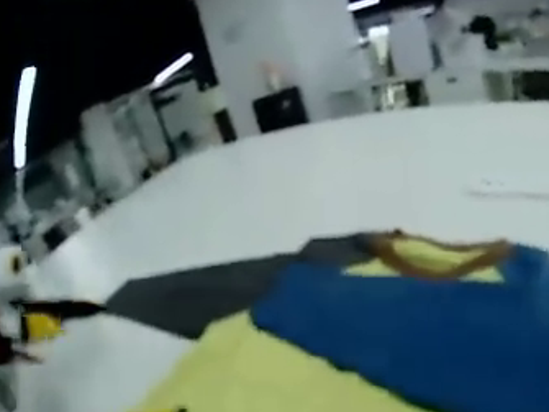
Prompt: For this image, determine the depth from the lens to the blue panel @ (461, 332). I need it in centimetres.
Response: about 20.1 cm

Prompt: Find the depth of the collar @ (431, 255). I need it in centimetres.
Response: about 29.7 cm

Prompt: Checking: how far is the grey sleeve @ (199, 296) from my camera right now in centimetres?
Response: about 41.2 cm

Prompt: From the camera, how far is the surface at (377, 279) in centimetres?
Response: about 29.8 cm

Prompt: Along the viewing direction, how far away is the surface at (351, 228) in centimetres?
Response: about 42.1 cm

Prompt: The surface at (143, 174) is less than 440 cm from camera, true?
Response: no

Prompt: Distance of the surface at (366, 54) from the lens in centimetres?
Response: about 239.3 cm

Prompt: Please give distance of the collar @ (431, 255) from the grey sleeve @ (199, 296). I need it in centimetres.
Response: about 27.8 cm

